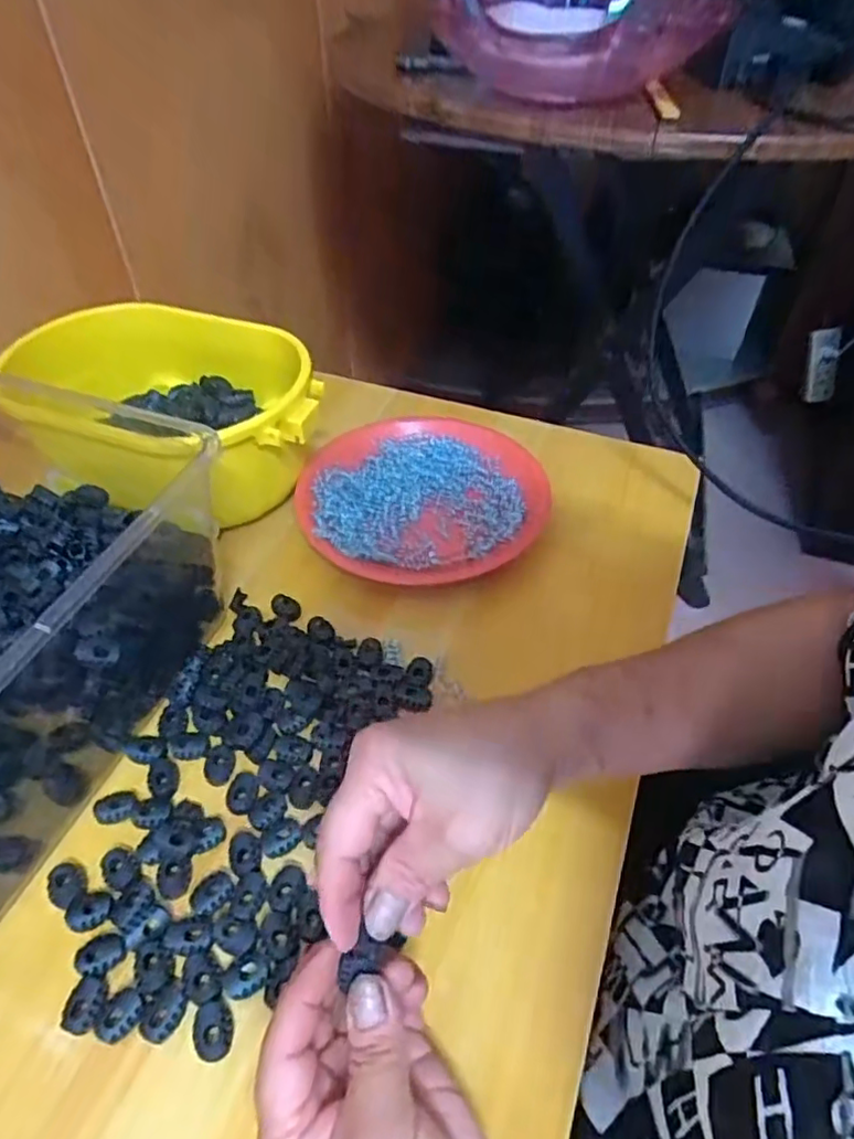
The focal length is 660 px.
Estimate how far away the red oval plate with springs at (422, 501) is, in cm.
53.2
